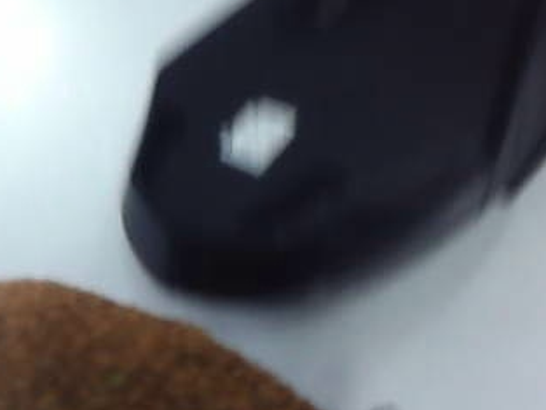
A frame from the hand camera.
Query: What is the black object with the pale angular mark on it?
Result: It looks like a computer mouse with a light-coloured logo.
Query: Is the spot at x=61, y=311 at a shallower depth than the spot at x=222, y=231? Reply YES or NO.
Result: YES
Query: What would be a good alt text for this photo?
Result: A blurry close-up of a dark computer mouse on a pale surface, with something brown and rough in the corner.
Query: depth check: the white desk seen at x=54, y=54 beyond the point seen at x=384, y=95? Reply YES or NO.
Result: YES
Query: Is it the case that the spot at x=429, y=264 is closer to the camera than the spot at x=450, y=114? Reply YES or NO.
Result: NO
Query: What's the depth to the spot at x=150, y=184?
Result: Approx. 4.9 inches
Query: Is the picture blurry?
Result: Yes, it's quite blurry.
